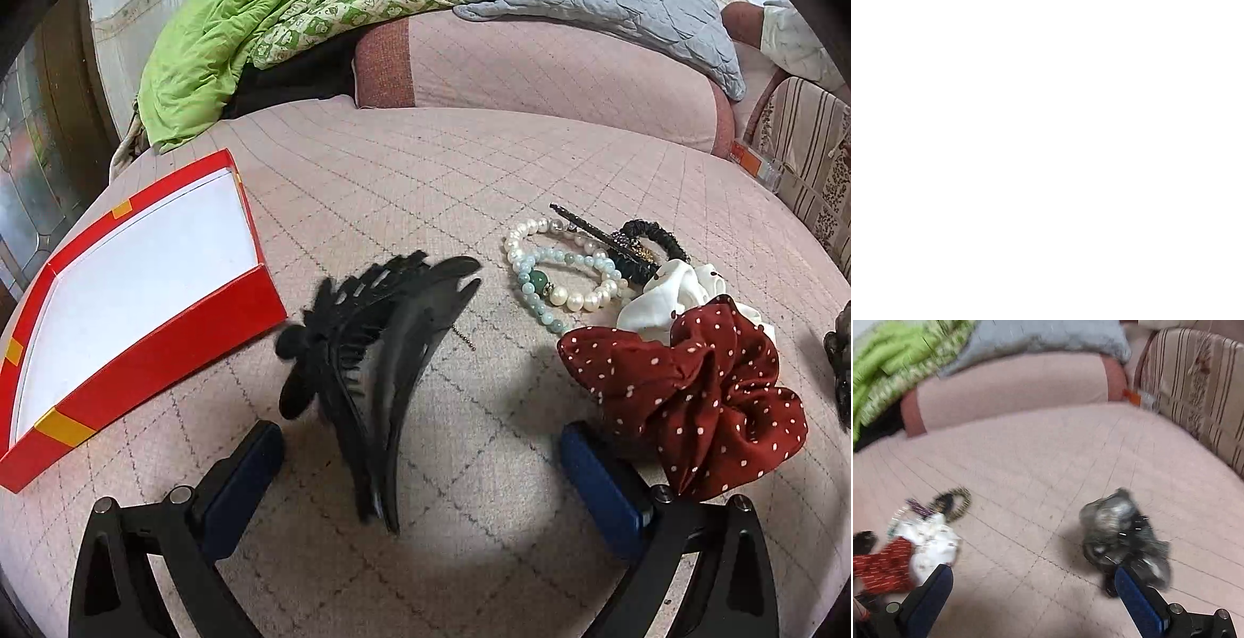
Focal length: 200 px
From where the picture was taken, the spot at pixel (x=1134, y=460) is about 33.5 centimetres away.
From the lens, the spot at pixel (x=1126, y=403) is about 62.6 centimetres away.
The distance between the lens and the spot at pixel (x=1174, y=431) is 46.3 centimetres.
The distance between the lens and the spot at pixel (x=974, y=576) is 17.1 centimetres.
Straight-line distance, the spot at pixel (x=1073, y=571) to the spot at pixel (x=1134, y=460): 24.3 centimetres.
In camera coordinates, the spot at pixel (x=1188, y=546) has a depth of 18.8 centimetres.
The distance between the camera and the spot at pixel (x=1073, y=571) comes out to 17.6 centimetres.
From the viewpoint of this photo, the spot at pixel (x=903, y=493) is 29.0 centimetres away.
